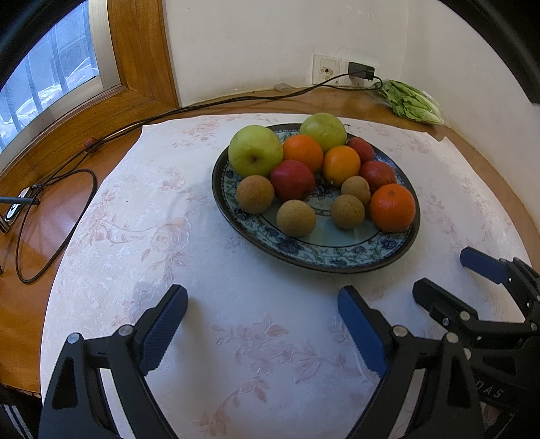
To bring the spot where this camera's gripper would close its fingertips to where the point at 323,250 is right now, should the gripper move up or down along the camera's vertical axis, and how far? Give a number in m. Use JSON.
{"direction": "up", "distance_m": 0.023}

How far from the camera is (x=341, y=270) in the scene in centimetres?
10.7

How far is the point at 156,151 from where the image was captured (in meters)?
0.224

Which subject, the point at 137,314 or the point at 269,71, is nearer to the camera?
the point at 137,314

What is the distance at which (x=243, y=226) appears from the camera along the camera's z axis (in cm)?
12.9

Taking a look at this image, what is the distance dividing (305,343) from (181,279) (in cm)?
8.4

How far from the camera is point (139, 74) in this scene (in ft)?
0.800

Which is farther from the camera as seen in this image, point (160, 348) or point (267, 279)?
point (267, 279)

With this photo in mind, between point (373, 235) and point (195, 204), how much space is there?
13.9 cm

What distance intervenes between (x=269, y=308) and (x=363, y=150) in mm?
155

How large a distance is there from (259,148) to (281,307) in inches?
4.27

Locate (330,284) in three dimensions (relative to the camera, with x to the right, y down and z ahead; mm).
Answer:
(42, 33, 121)

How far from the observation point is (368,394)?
7.8 centimetres

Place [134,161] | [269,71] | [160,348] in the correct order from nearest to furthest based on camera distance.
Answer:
[160,348] → [134,161] → [269,71]

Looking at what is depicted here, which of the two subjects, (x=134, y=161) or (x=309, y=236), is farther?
(x=134, y=161)

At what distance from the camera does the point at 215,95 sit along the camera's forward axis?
36.3 cm

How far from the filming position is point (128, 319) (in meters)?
0.104

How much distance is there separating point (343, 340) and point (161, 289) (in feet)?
0.375

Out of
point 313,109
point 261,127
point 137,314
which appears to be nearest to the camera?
point 137,314

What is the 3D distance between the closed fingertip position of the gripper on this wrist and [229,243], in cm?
3.6

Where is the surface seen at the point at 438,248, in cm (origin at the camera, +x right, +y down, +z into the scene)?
(15.5, 1.5, 13.4)

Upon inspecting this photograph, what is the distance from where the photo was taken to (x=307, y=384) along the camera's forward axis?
8.5 cm

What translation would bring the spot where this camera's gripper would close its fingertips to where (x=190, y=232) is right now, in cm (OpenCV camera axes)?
(-5.3, -3.4, 1.4)

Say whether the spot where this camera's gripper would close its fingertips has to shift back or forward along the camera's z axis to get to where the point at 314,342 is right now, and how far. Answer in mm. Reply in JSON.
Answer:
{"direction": "back", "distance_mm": 31}

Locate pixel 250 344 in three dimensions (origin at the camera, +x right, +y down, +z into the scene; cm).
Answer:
(-0.7, 6.1, 10.0)

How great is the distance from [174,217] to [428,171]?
0.303m

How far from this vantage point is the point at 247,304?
0.115m
